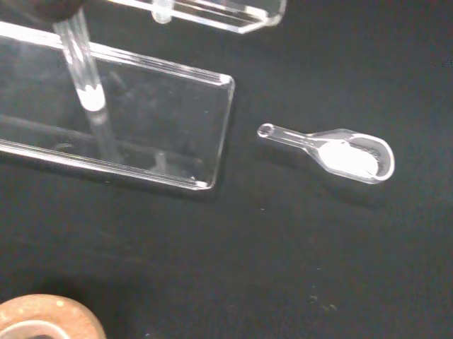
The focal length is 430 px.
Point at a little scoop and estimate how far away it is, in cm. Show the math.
Pixel: (359, 157)
Opposite edges: (258, 128), (394, 166)
Apparent size = √((394 − 258)² + (166 − 128)²) = 141 px
Physical size ≈ 10.7 cm
Depth = focal length × physical size / apparent size = 430 × 10.7 / 141 = 32.6 cm
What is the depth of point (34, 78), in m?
0.324
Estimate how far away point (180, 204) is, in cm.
31.3
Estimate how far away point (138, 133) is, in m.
0.324
